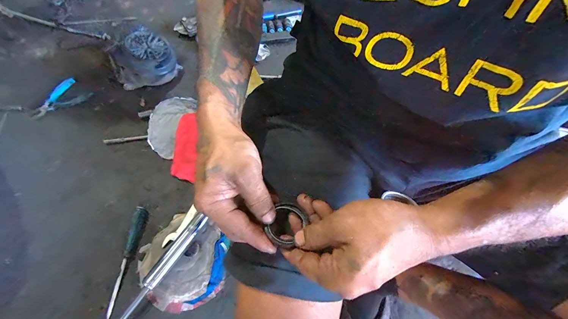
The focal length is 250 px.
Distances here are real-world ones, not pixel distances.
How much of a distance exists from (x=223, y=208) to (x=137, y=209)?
44.1cm

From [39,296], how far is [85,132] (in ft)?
1.196

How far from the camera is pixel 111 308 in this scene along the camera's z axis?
0.481 m

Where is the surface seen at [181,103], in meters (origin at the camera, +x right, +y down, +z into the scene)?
(-0.282, -0.154, 0.689)

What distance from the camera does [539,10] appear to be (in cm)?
15.0

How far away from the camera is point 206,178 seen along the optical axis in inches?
8.74

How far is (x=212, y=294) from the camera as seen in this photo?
1.679ft

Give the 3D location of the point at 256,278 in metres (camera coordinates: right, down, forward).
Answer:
(-0.029, 0.122, 0.257)

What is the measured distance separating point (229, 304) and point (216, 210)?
38.8 cm

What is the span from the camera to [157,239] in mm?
543

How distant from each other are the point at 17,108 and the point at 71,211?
1.118 ft

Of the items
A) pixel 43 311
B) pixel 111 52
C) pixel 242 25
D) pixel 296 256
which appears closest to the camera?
pixel 296 256

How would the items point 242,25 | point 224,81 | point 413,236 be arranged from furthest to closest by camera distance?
point 242,25, point 224,81, point 413,236

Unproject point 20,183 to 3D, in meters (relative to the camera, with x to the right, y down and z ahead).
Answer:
(-0.571, 0.052, 0.542)

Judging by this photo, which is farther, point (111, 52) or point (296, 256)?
point (111, 52)

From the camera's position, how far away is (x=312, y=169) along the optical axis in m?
0.289

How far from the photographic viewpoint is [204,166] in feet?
0.739

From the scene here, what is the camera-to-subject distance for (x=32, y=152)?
0.571 meters

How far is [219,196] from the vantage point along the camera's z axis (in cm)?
22.6

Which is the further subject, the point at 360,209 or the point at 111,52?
the point at 111,52

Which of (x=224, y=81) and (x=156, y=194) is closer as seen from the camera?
(x=224, y=81)

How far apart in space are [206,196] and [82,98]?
2.214 ft

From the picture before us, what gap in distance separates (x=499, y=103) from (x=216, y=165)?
228 millimetres
